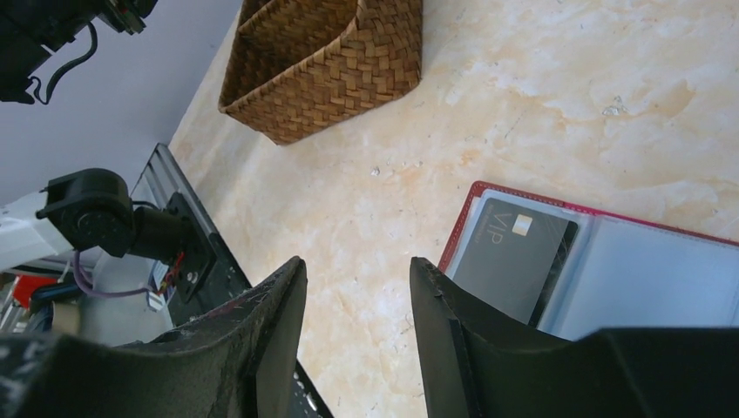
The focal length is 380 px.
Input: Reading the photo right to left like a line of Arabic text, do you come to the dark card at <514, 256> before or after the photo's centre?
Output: Before.
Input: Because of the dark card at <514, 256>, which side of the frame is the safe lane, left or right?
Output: Left.
